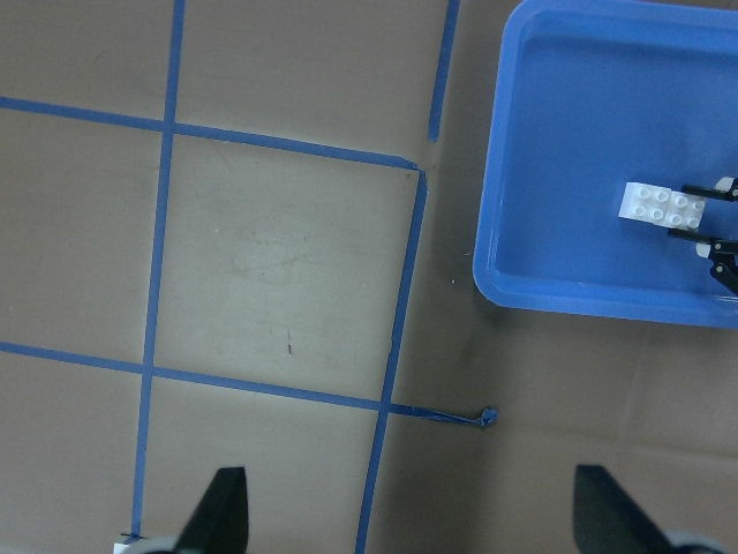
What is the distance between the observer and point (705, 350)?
517 mm

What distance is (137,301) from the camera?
52.6 cm

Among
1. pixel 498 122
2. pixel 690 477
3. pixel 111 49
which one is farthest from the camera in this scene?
pixel 690 477

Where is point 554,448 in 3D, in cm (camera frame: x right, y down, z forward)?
(18.4, 17.1, 54.0)

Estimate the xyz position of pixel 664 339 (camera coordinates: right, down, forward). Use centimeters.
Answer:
(28.3, 5.9, 51.6)

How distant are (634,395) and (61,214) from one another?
23.01 inches

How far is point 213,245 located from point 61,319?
0.17 metres

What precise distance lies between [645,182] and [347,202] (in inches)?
10.78

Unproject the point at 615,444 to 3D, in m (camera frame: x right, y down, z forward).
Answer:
(0.245, 0.167, 0.538)

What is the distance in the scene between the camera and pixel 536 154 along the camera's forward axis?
0.49 metres

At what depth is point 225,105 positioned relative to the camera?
1.605ft

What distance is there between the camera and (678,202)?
0.47 metres

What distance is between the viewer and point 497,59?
474mm

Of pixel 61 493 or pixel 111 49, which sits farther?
pixel 61 493

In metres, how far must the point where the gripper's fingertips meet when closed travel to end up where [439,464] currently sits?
0.41

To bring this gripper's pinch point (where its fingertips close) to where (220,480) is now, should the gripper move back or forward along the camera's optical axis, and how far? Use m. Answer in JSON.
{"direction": "back", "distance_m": 0.026}

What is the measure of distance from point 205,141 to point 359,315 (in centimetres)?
21.8

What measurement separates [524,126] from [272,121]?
0.750 ft

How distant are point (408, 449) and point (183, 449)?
232 mm

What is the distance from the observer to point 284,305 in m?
0.52

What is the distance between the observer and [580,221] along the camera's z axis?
49.8 centimetres

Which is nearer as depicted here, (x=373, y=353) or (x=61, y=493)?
(x=373, y=353)

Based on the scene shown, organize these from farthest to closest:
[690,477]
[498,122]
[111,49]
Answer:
[690,477] > [111,49] > [498,122]

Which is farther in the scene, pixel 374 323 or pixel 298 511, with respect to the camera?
pixel 298 511

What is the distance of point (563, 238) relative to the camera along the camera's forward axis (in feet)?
1.65

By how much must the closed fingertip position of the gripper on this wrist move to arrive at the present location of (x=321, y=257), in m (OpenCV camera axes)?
(-0.061, -0.078, 0.352)

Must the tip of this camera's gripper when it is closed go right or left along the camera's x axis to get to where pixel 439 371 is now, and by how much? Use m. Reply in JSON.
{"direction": "right", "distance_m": 0.055}
